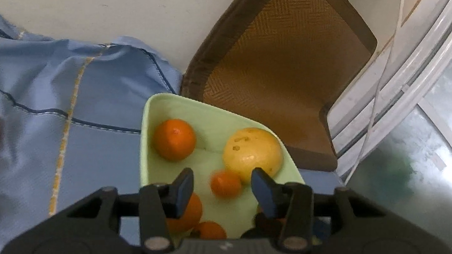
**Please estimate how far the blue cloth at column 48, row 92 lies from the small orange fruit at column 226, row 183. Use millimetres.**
Estimated: 208 mm.

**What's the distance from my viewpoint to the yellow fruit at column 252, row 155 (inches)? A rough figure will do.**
About 9 in.

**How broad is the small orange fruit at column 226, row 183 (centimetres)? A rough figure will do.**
It measures about 3 cm.

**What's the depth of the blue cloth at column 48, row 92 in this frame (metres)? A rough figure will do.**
That's 0.19 m.

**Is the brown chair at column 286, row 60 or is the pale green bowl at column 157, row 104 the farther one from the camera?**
It would be the brown chair.

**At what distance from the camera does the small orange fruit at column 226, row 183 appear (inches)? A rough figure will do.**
Maybe 9 in.

